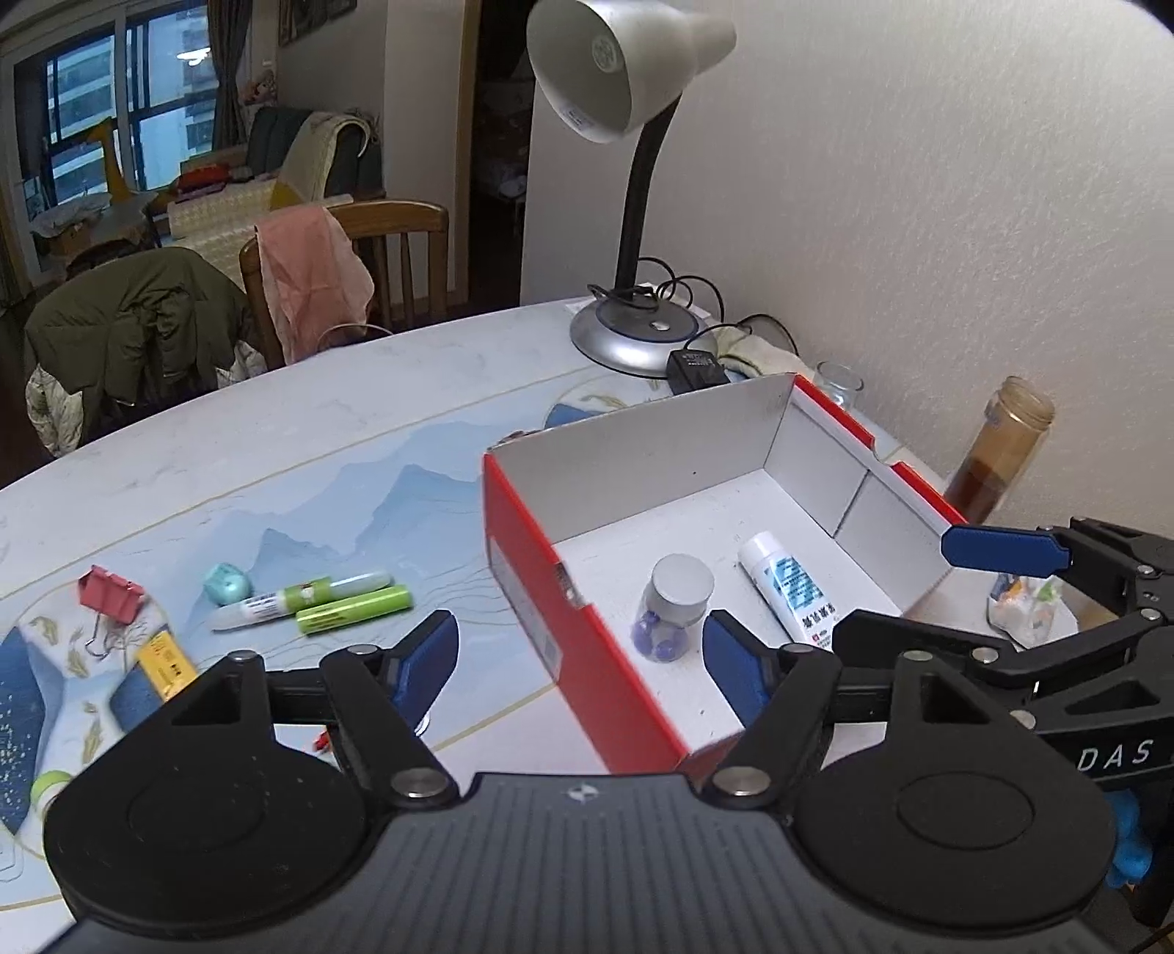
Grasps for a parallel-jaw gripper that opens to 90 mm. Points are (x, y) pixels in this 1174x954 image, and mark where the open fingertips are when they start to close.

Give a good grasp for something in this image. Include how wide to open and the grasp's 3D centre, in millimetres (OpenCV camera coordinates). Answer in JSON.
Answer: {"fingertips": [[273, 647], [290, 575]], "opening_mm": 61, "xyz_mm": [-212, 85, 343]}

